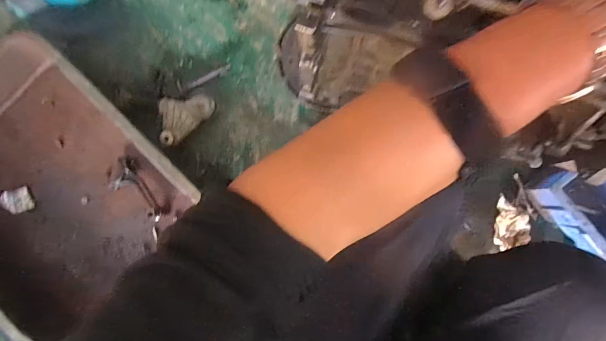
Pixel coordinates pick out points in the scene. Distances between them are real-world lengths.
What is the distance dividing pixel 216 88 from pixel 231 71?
51 mm

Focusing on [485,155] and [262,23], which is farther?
[262,23]

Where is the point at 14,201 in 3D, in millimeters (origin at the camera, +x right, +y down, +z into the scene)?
(-615, 66, 712)

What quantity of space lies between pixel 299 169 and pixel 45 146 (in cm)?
91.3

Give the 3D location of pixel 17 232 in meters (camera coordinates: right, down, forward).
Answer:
(-0.623, 0.135, 0.729)

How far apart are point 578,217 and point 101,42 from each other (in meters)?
1.018

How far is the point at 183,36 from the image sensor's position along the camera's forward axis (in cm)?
75.5

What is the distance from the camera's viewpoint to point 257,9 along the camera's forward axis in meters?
0.758

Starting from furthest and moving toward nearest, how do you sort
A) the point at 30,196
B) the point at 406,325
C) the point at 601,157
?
the point at 30,196 > the point at 601,157 > the point at 406,325

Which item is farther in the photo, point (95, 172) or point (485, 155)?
point (95, 172)

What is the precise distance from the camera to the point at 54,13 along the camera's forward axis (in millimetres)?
714

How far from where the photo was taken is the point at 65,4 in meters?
0.703

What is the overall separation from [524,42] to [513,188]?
0.628m

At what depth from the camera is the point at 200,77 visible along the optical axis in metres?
0.726

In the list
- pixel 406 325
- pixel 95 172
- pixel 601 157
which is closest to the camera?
pixel 406 325

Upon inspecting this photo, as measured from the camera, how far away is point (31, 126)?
777mm

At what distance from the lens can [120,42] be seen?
0.751m

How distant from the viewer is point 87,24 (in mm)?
726

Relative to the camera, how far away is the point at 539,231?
69.4 centimetres

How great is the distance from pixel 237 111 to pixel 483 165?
527 mm

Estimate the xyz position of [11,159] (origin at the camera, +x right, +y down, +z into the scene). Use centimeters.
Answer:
(-66.1, -2.5, 75.6)

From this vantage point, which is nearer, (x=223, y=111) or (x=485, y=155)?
(x=485, y=155)

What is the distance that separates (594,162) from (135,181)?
952 millimetres
